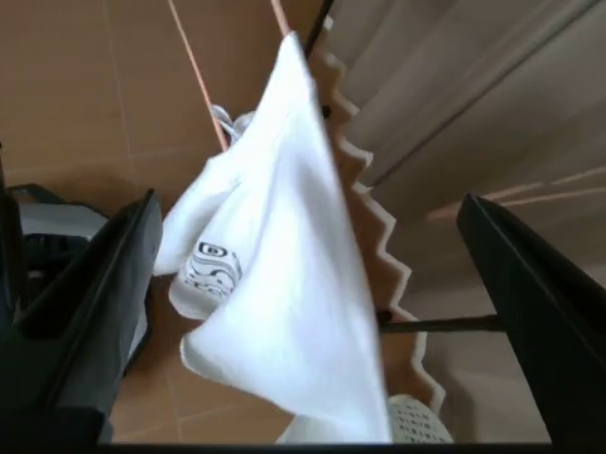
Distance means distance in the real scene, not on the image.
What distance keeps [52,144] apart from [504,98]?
1.215 metres

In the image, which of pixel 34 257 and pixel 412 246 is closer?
pixel 34 257

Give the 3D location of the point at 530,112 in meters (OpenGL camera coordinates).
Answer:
(0.447, 0.225, -0.824)

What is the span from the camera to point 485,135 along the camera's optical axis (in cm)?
94.9

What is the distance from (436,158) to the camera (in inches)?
44.76

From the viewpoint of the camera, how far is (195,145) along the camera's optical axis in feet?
4.298

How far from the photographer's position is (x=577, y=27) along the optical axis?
69.9 cm

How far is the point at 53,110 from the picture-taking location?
3.938ft

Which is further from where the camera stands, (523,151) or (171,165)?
(171,165)

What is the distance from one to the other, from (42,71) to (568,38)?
1.372 meters

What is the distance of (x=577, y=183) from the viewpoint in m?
0.772

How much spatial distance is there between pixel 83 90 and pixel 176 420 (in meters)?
1.047

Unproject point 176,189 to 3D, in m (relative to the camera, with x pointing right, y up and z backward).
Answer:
(-0.403, 0.118, -1.266)

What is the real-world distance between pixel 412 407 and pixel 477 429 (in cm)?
26.2

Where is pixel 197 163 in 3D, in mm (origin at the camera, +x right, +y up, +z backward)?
(-344, 207, -1305)

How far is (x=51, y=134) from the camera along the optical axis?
1.185m

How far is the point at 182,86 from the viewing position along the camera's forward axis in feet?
4.418

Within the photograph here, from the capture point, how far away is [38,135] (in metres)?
1.175

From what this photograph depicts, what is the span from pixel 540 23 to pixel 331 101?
827mm

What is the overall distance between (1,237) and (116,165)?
34.18 inches
